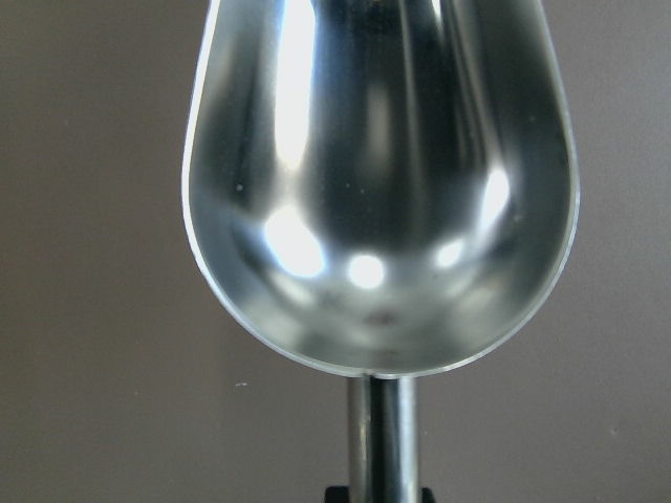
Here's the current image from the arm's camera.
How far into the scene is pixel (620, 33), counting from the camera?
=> roughly 9.1 in
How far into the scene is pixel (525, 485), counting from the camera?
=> roughly 9.8 in
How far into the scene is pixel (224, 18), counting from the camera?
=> roughly 4.5 in
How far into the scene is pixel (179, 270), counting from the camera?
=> roughly 9.4 in
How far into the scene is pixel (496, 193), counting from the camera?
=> roughly 5.0 in
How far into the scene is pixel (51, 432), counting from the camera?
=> roughly 9.7 in
